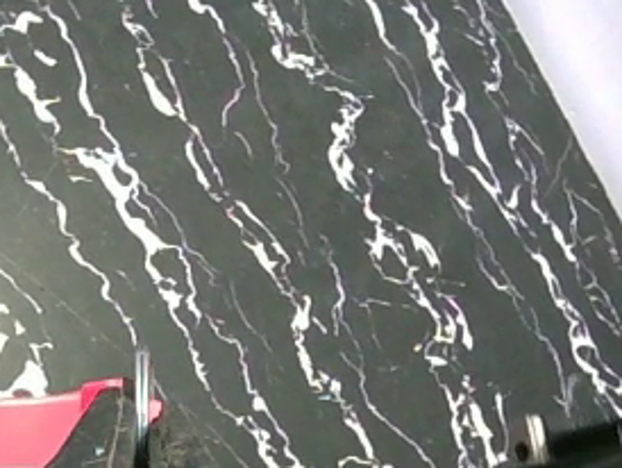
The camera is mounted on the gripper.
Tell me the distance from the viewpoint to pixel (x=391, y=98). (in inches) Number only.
23.3

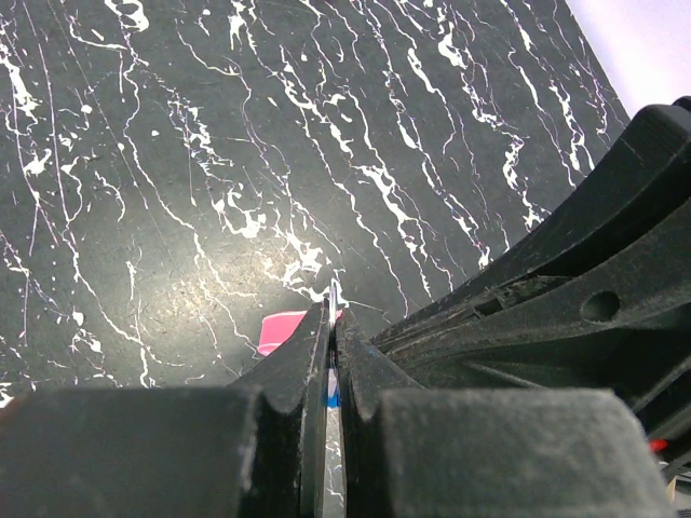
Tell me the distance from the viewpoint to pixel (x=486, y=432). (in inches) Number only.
1.2

